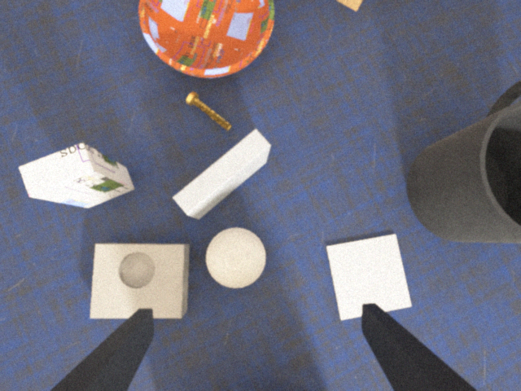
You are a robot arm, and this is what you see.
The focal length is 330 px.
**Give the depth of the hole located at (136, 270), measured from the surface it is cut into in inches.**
0.3 in

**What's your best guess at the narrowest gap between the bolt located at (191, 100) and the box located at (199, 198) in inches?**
1.0 in

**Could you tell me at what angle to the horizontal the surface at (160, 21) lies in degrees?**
43 degrees

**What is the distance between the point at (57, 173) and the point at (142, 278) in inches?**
3.7 in

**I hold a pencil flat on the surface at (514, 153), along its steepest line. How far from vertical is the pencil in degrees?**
0 degrees

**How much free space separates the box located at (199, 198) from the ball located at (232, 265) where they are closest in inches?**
0.8 in

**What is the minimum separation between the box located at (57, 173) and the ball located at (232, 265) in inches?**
3.0 in

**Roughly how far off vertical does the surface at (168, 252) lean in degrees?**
90 degrees

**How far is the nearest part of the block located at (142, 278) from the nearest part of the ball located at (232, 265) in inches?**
0.6 in

